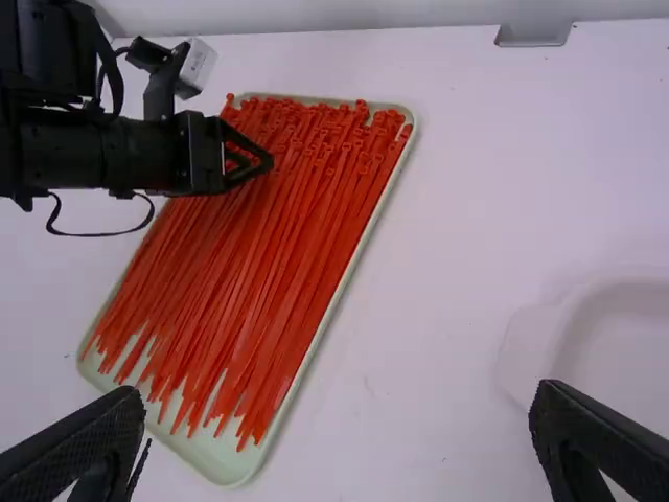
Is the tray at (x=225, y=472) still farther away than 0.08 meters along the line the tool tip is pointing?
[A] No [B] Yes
[B] Yes
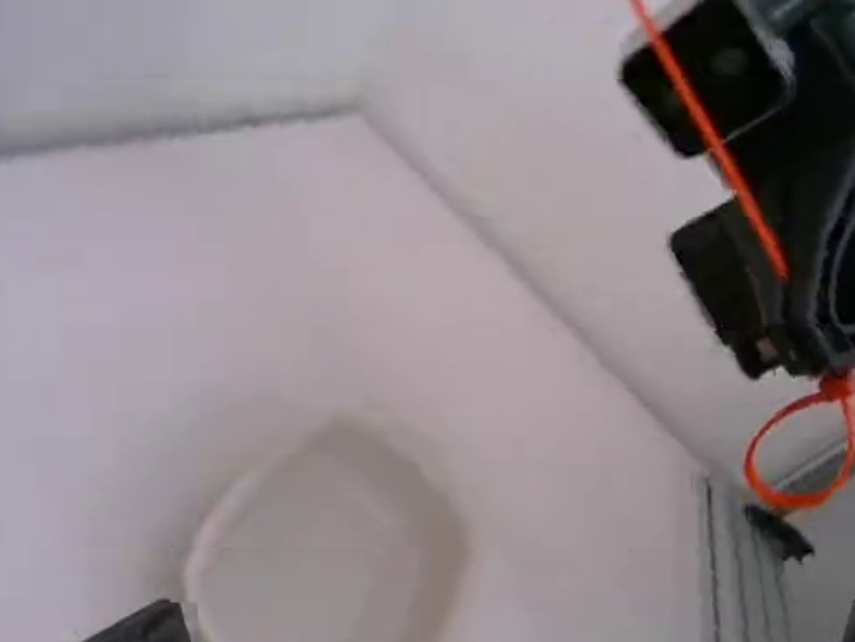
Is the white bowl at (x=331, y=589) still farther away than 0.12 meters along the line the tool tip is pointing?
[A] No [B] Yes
[B] Yes
